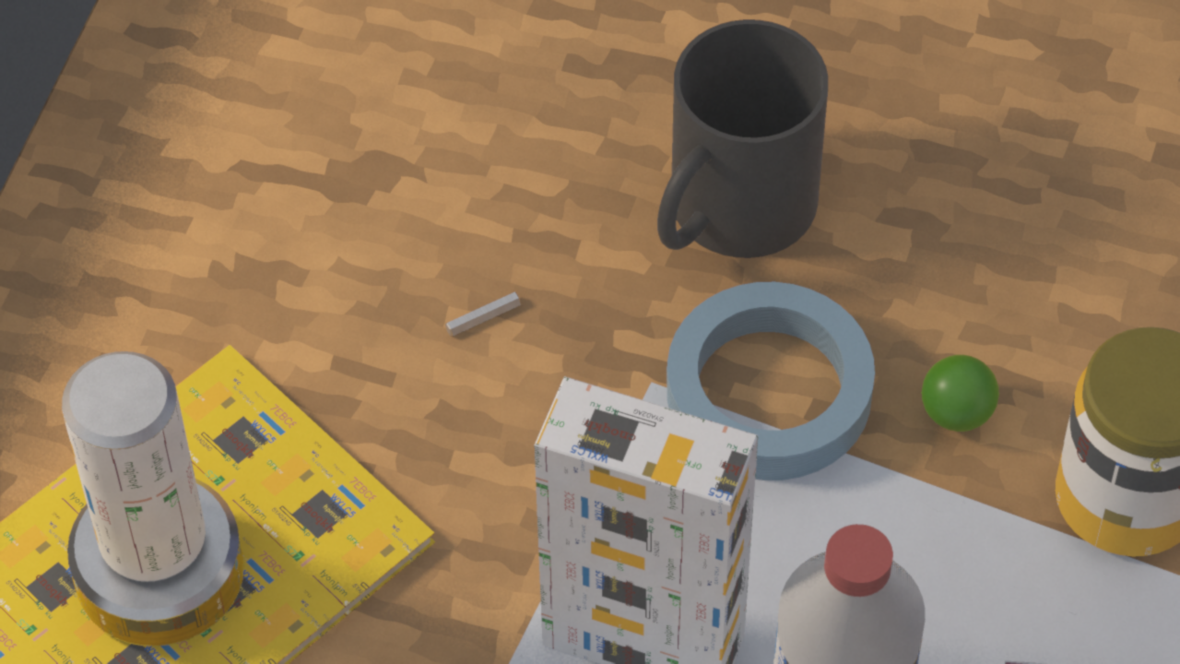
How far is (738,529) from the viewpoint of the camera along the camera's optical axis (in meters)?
1.502

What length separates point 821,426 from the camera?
167.4cm

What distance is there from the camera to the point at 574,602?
158.3 cm

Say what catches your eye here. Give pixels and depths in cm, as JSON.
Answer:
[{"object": "can", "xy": [135, 465], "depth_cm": 151.0}, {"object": "mug", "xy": [738, 173], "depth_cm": 170.0}]

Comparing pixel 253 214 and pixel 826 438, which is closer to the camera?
pixel 826 438

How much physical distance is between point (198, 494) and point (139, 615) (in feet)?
0.219

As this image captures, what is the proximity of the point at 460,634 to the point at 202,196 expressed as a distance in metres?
0.307

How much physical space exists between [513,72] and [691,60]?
15.0cm

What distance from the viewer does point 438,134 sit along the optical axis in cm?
181.1

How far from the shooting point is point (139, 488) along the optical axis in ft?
5.012

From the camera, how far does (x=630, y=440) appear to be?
1472 mm

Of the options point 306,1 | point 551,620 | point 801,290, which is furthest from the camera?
point 306,1

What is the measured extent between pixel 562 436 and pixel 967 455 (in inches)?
12.00

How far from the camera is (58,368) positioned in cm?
172.8

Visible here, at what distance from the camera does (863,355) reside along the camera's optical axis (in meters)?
1.698

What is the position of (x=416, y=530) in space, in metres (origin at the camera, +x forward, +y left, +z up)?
(1.661, 0.088, -0.101)

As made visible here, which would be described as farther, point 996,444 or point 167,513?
point 996,444

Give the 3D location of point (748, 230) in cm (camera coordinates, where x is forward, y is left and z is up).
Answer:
(174.2, -8.4, 5.4)
